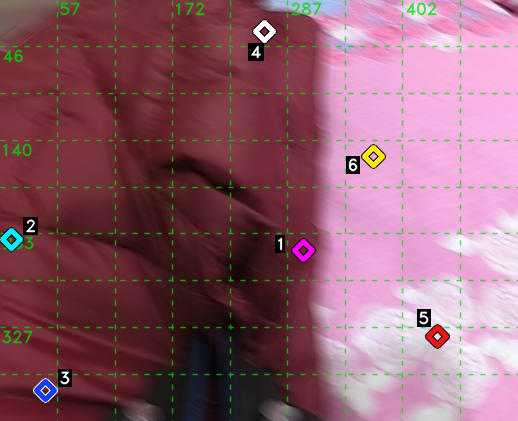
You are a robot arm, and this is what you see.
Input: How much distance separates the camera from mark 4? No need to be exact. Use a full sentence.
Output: The depth of mark 4 is 14 cm.
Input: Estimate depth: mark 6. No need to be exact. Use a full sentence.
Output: Seen from the camera, mark 6 lies at a depth of 20 cm.
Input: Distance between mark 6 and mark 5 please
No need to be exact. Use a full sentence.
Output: The 3D distance between mark 6 and mark 5 comes to 11 cm.
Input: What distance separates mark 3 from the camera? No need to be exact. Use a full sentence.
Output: From where the picture was taken, mark 3 is about 9 cm away.
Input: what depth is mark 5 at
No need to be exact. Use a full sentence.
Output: The photo places mark 5 at a depth of 13 cm.
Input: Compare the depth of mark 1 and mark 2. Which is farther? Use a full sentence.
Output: Between mark 1 and mark 2, the object deeper in the scene is mark 1.
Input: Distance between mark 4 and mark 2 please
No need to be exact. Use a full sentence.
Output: The 3D distance between mark 4 and mark 2 comes to 13 cm.
